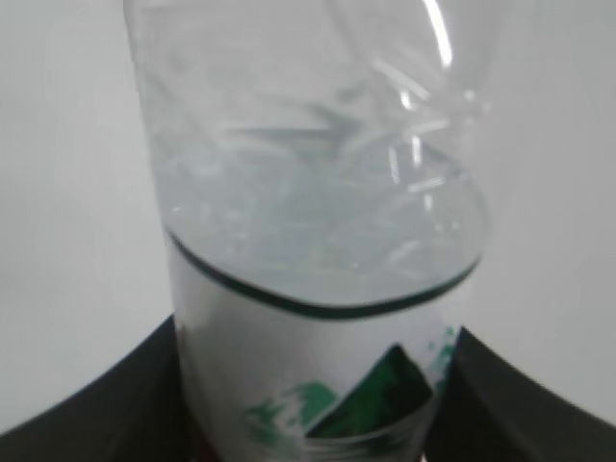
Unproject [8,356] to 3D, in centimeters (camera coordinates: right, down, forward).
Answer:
(-18.6, 8.8, 29.3)

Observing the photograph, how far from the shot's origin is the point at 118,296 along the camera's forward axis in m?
0.312

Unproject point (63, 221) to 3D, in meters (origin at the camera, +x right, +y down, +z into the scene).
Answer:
(-0.169, 0.006, 0.327)

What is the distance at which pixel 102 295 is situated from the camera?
0.313 metres

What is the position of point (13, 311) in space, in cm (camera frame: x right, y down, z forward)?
(-19.2, 6.3, 30.9)

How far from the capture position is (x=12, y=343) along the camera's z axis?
297 millimetres

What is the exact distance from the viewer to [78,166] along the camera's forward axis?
0.335 metres

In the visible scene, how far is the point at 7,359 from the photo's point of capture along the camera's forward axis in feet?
0.958

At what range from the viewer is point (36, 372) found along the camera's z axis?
11.53 inches

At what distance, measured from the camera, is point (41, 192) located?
329mm

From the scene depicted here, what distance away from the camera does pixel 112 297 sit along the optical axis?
0.312 metres

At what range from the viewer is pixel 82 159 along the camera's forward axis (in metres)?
0.336
